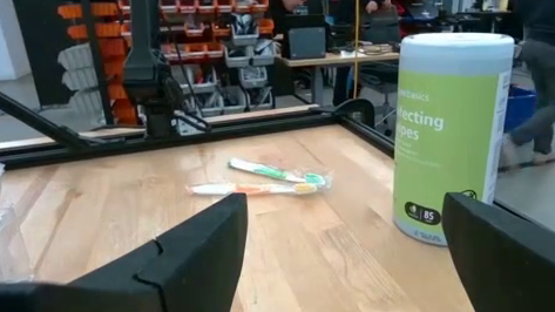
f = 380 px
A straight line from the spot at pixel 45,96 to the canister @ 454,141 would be 4.15 m long.
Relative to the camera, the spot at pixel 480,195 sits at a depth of 0.37 m.
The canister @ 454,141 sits 0.35 m from the camera.
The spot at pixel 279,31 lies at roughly 2.37 m from the camera.
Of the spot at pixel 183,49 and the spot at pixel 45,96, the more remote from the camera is the spot at pixel 45,96.
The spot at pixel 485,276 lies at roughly 0.08 m from the camera.
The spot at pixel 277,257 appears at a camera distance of 0.40 m.
